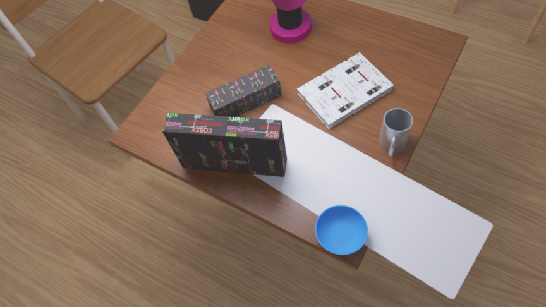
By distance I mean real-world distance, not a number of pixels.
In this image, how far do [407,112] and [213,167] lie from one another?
529 mm

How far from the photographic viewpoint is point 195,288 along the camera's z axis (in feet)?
5.810

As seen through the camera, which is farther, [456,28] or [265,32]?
[456,28]

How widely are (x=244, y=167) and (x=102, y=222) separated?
103.0 cm

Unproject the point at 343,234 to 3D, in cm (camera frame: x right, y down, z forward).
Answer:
(17.4, 20.0, 111.9)

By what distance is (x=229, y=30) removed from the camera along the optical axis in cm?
151.7

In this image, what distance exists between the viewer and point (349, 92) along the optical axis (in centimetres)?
131.1

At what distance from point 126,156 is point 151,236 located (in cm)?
43.3

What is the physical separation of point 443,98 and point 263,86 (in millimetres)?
1152

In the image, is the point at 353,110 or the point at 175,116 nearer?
the point at 175,116

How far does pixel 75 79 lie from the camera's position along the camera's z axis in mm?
1762

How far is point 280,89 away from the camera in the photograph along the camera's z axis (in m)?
1.331

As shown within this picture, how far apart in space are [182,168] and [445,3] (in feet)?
5.998

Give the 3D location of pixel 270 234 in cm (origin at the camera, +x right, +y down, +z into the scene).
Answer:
(-0.9, 32.9, 185.3)

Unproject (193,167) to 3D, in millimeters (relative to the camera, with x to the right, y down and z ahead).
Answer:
(-221, 39, 1250)

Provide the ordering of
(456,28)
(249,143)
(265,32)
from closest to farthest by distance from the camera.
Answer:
(249,143), (265,32), (456,28)

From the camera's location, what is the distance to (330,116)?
1.276 metres

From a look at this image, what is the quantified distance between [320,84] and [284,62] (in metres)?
0.158

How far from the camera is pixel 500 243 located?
1.744 metres

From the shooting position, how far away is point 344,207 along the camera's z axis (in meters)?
1.122

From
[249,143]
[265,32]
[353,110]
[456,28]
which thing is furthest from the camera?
[456,28]

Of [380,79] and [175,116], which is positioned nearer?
[175,116]

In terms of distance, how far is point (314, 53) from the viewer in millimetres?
1429
